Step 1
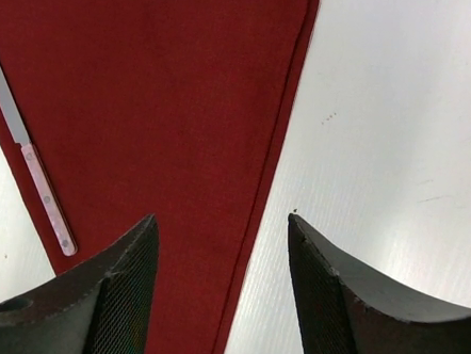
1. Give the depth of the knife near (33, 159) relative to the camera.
40.1 cm
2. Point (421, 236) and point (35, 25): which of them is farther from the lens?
point (35, 25)
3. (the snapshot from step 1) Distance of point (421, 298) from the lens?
7.6 cm
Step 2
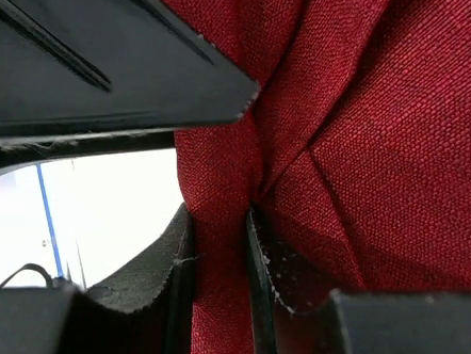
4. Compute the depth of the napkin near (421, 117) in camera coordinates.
9.7 cm
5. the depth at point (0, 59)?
9.3 cm
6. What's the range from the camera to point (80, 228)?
29.5 cm
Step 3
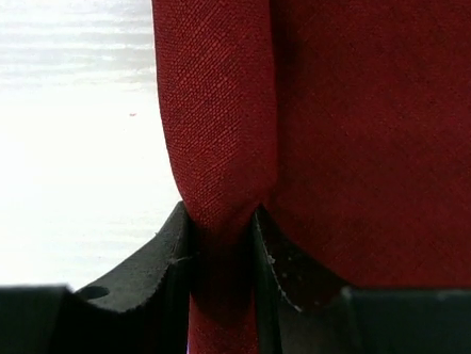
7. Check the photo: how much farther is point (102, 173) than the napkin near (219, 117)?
3.8 cm
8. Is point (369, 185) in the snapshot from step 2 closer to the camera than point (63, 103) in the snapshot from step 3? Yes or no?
yes
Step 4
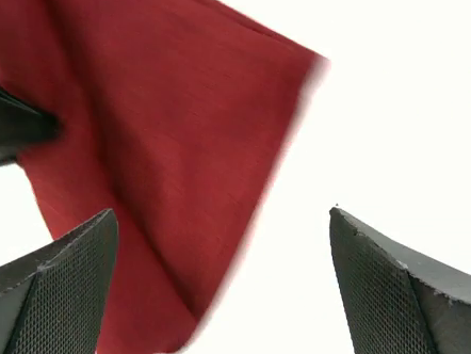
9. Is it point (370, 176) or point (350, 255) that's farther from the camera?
point (370, 176)
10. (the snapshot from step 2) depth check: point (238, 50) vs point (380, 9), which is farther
point (238, 50)
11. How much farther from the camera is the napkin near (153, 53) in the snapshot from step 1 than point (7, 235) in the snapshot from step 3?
20.2 cm
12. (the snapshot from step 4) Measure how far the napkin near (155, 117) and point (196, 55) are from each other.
3.8 cm
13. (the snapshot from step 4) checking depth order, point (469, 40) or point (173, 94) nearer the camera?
point (469, 40)
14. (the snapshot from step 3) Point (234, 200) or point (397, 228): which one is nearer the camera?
point (234, 200)
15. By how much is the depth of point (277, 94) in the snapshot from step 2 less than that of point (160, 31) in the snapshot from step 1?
23.9 cm
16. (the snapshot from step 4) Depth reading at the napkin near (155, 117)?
21.3 cm
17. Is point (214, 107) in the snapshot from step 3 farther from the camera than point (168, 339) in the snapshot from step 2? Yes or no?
yes
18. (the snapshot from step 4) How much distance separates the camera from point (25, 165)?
21.3 cm
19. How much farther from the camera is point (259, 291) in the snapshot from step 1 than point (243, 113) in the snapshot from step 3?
23.3 cm
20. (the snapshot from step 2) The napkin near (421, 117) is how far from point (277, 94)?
4.5 cm
